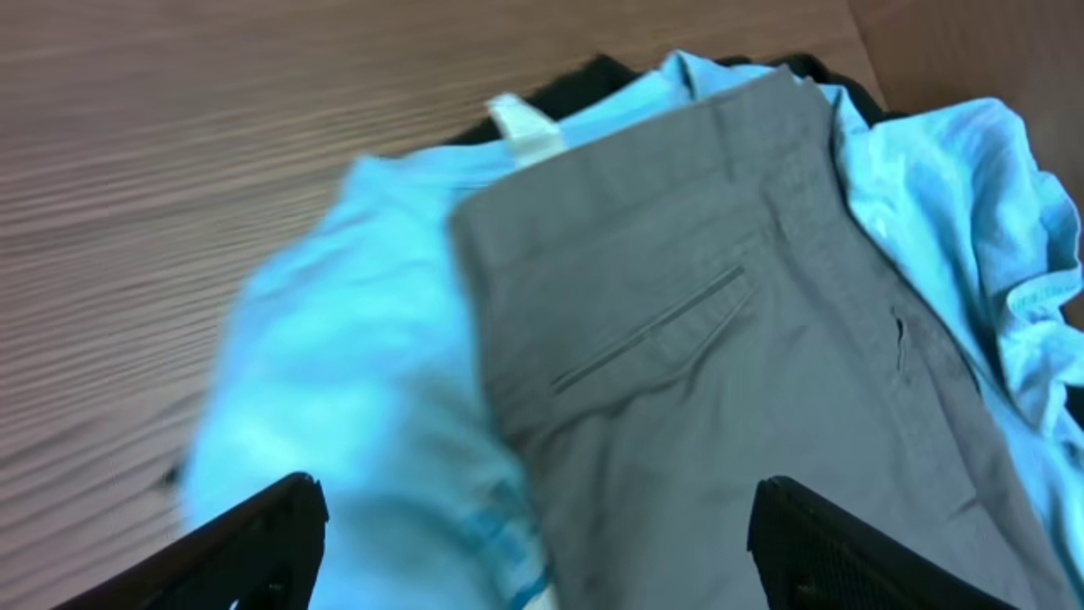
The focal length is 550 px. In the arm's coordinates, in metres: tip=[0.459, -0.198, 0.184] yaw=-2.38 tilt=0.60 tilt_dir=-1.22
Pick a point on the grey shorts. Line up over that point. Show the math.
Grey shorts: pixel (727, 339)
Where the gripper would land: (446, 422)
Gap right in the image ~ 0.145 m
Gap up in the image ~ 0.040 m
Image right, in the arm's axes = (cos(yaw), sin(yaw)) = (cos(-2.38), sin(-2.38)) = (-0.724, -0.690)
Image up, in the arm's axes = (-sin(yaw), cos(yaw)) = (0.690, -0.724)
Move = gap right * image right + gap up * image up = 0.145 * (-0.724, -0.690) + 0.040 * (0.690, -0.724) = (-0.077, -0.129) m
Goal = tip + move = (0.459, -0.198) + (-0.077, -0.129) = (0.382, -0.327) m
Length of the move = sqrt((-0.077)**2 + (-0.129)**2) = 0.150 m
Lined up before moving (within 0.02 m)? 0.150 >= 0.02, so no
